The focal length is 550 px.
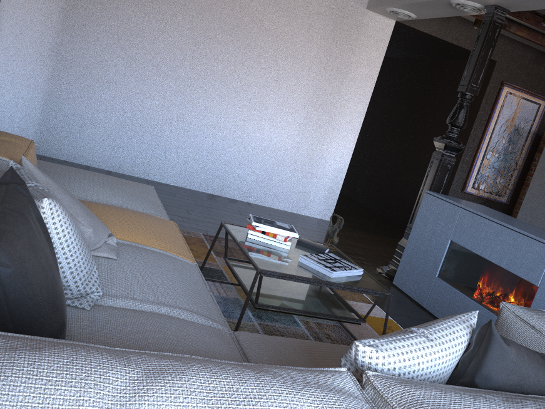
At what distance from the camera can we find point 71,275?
64.4 inches

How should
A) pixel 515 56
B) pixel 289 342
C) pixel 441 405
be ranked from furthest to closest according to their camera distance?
1. pixel 515 56
2. pixel 289 342
3. pixel 441 405

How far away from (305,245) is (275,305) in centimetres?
57

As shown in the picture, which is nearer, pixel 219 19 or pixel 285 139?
pixel 219 19

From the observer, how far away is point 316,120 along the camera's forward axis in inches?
250

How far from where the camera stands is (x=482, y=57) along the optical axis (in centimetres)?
457

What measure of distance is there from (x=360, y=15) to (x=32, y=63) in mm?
3457

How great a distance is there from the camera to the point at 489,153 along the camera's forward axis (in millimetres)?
7132

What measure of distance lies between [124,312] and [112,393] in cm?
88

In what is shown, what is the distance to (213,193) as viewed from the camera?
6.19 metres

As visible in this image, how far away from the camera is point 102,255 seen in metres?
2.06

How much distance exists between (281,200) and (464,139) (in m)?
2.56

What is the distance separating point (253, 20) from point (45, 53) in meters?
2.08

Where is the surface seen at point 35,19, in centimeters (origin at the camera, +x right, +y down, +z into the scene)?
(-221, -173, 521)

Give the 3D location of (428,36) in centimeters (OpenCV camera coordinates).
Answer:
(186, -200, 666)

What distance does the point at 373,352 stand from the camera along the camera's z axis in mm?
1262

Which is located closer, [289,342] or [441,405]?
[441,405]

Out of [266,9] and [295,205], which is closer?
[266,9]

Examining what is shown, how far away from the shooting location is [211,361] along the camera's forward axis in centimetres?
107

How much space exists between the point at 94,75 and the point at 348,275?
3749 mm

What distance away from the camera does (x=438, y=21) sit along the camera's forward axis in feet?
21.3

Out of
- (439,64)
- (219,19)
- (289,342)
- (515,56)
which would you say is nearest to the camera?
(289,342)

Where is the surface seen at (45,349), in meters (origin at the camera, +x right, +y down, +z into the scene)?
(-0.37, 0.24, 0.90)
